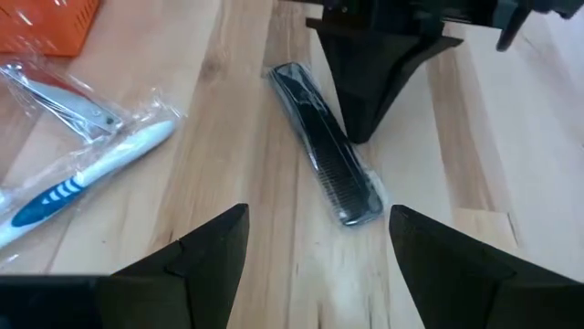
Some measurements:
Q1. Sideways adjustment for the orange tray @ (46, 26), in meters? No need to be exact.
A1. Left by 0.16m.

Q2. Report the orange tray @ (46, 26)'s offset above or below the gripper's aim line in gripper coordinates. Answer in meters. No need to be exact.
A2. Up by 0.07m.

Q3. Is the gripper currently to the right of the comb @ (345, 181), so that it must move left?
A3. No.

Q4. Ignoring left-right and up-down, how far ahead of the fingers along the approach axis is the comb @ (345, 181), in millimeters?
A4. Approximately 72mm.

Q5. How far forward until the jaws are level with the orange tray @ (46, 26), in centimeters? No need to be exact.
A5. Approximately 10cm.

